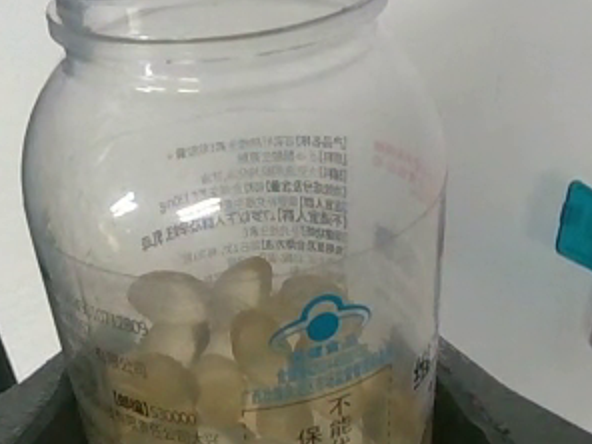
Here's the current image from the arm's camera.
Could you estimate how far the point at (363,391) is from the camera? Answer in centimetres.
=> 9.1 cm.
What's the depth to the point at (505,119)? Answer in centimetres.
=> 34.2 cm.
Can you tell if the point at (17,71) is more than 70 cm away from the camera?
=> No.
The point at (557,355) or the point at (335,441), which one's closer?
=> The point at (335,441).
